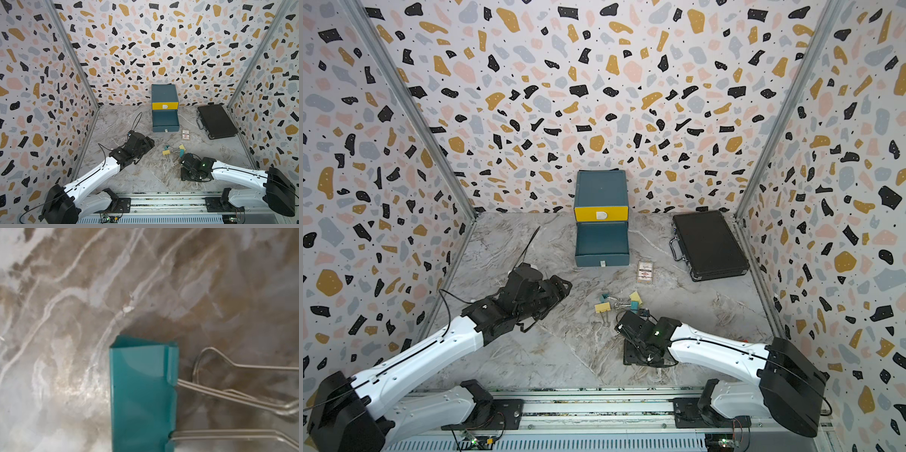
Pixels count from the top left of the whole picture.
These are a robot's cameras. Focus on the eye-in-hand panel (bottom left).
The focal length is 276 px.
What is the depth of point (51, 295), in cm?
11.6
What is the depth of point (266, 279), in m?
0.10
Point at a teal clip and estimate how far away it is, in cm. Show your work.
Position in the image: (140, 407)
Edge pixels: (111, 406), (176, 406)
Size in pixels = 176 − 111 = 65 px
Actual size ≈ 2.5 cm
Distance from the camera = focal length × actual size / size in pixels = 276 × 2.5 / 65 = 10.6 cm
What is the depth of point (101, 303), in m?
0.11
